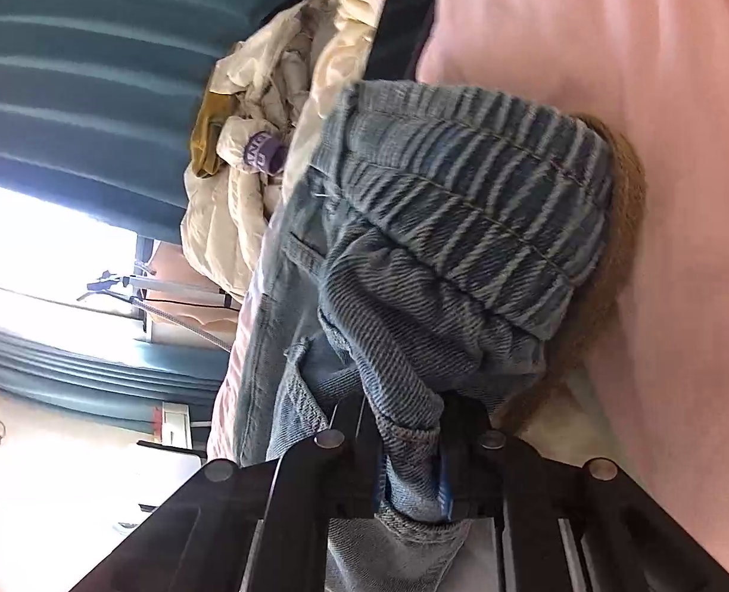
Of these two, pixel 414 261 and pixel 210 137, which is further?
pixel 210 137

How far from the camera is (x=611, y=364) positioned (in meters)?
0.088

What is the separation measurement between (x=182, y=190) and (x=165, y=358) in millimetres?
894

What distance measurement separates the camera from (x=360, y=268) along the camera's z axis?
0.090m

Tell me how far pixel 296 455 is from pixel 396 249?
0.178 ft

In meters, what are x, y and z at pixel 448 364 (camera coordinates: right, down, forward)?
(0.021, 0.017, 0.088)

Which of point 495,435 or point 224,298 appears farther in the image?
point 224,298

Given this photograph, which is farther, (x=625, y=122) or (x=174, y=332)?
(x=174, y=332)

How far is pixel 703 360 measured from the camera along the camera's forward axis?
5.7 centimetres

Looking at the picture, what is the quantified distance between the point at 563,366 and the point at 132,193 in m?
1.455

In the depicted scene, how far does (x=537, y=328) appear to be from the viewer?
0.269 feet

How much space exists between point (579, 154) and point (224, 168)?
1.102 m

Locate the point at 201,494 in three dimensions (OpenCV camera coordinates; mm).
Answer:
(-36, 43, 65)

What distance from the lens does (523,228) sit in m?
0.078

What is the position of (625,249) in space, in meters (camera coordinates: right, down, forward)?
(0.067, -0.011, 0.077)

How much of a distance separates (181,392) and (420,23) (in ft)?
6.577

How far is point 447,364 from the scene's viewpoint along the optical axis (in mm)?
88

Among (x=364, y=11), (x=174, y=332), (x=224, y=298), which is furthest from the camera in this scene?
(x=174, y=332)

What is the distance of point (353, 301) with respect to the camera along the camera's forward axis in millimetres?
91

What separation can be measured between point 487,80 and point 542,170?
0.069 metres

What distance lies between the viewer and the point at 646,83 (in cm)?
6.5

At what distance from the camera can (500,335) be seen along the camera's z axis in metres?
0.082

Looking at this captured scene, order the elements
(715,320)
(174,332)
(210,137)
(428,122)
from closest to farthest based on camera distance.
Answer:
(715,320), (428,122), (210,137), (174,332)
